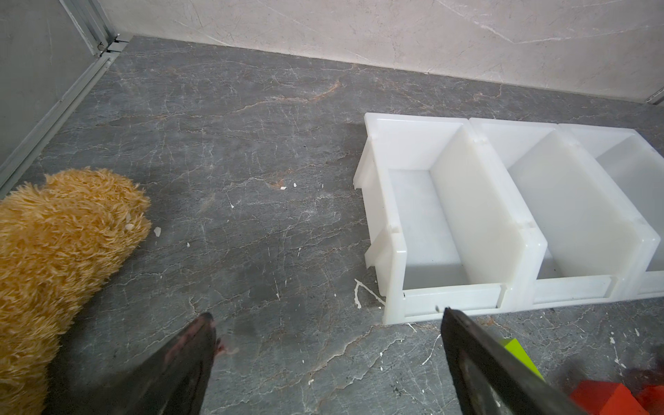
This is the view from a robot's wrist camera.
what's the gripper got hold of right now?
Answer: Nothing, the space between the fingers is empty.
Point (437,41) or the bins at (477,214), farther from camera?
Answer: Point (437,41) is more distant.
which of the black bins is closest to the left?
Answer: The bins are white, not black.
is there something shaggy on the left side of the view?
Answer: Yes, there's a shaggy yellow-orange thing on the left.
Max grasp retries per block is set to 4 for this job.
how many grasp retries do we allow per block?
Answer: 4 retries
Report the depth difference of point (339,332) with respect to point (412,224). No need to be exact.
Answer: That's about -63 mm.
